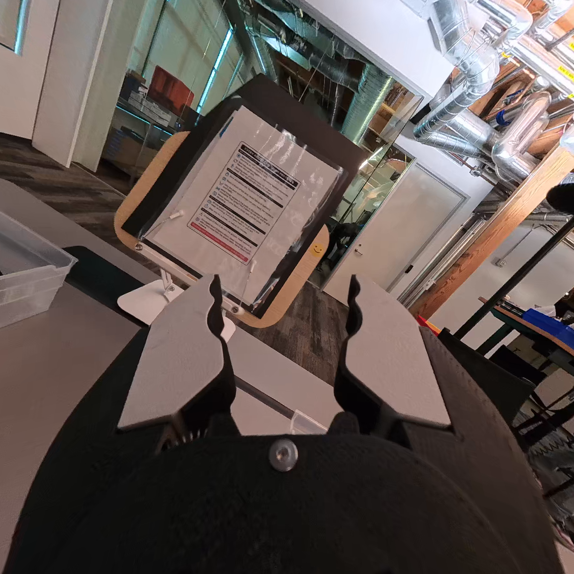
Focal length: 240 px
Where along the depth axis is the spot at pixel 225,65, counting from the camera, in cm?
472cm from the camera.
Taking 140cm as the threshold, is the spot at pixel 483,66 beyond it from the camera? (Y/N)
Y
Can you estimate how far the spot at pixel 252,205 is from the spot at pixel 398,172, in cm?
They're about 392cm apart.
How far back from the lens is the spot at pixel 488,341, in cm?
The depth is 201cm.
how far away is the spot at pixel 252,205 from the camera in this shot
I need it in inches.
That's 17in.
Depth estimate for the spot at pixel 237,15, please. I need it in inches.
Looks like 157in.
